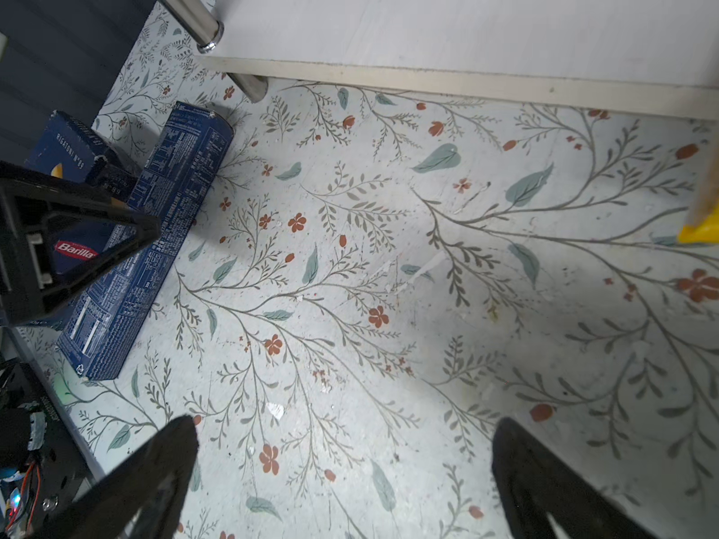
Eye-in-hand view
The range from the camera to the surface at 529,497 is 8.5 centimeters.
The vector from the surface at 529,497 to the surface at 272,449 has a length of 18.2 centimeters.
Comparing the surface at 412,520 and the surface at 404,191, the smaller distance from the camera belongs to the surface at 412,520.
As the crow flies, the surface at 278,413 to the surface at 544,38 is 25.9 centimeters.
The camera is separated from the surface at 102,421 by 28.7 centimeters.
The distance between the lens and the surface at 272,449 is 21.6 centimeters.
